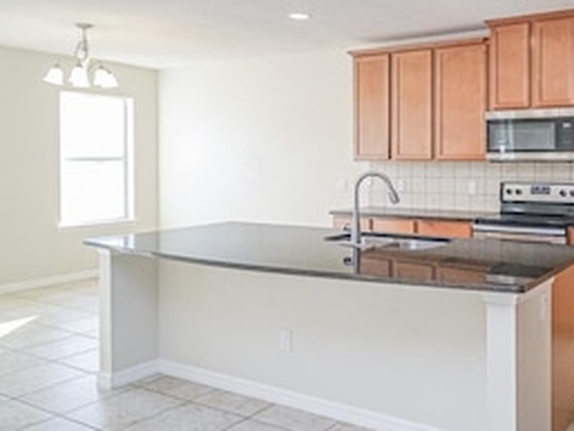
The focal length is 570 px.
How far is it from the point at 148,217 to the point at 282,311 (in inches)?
193

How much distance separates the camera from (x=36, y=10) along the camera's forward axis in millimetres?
4843

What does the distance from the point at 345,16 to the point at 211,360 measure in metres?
2.74

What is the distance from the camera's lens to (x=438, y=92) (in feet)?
15.9

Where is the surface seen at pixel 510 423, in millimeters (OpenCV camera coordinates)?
(876, 810, 2168)

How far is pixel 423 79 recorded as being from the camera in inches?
194

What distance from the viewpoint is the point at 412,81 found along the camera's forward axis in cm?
503

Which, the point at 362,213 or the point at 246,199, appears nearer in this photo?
the point at 362,213

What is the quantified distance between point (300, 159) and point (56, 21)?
2.55 m

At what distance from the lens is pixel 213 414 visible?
3343mm

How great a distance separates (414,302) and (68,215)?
538cm

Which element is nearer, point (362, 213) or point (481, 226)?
point (481, 226)

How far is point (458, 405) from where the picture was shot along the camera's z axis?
263 centimetres

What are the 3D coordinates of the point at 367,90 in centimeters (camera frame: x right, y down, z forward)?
(79, -120, 540)

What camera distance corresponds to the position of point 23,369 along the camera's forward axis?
14.3 ft

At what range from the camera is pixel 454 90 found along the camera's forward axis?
186 inches

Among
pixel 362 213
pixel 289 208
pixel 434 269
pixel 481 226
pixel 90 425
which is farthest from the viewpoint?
pixel 289 208

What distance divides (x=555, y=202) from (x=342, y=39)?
8.37 ft

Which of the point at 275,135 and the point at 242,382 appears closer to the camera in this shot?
the point at 242,382

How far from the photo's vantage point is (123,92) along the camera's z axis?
7.58 m

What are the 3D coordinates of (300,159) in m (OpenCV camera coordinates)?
(0.20, -0.63, 6.42)

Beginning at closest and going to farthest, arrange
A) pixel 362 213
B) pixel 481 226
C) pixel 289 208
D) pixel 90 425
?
pixel 90 425 → pixel 481 226 → pixel 362 213 → pixel 289 208

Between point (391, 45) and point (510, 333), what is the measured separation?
3794mm
